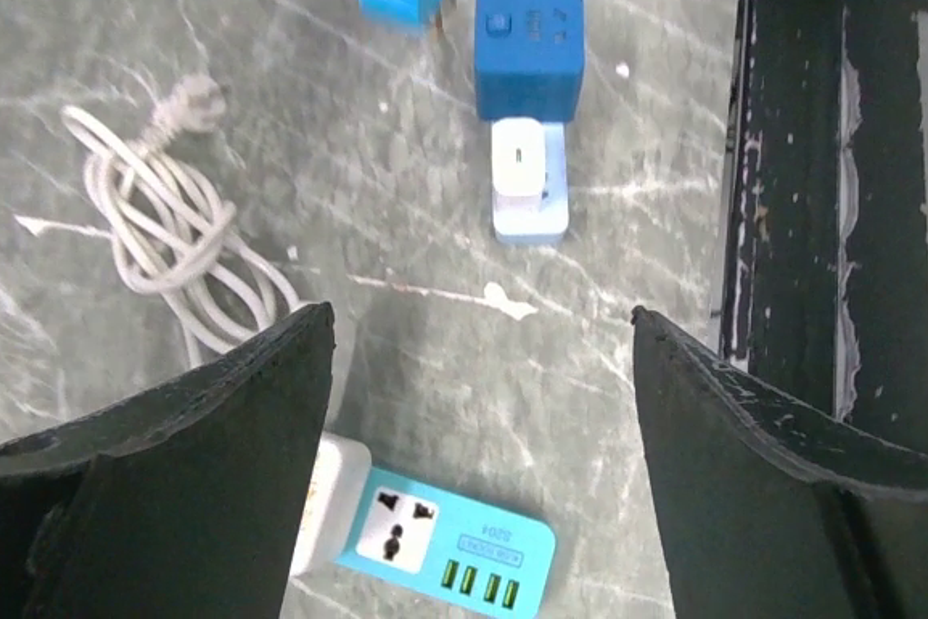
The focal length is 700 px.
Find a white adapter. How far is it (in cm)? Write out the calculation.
Location: (344, 457)
Edges: (317, 566), (349, 439)
Apparent size = sqrt((349 - 317)^2 + (566 - 439)^2) = 131 px
True size: about 5.4 cm
Depth = focal length * true size / apparent size = 700 * 5.4 / 131 = 28.9 cm
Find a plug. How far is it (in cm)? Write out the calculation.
Location: (529, 12)
Edges: (475, 52), (584, 52)
Apparent size = 584 - 475 = 109 px
True size: about 5.8 cm
Depth = focal length * true size / apparent size = 700 * 5.8 / 109 = 37.2 cm
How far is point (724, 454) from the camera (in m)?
0.09
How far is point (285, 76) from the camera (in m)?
0.46
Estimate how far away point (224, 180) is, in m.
0.44
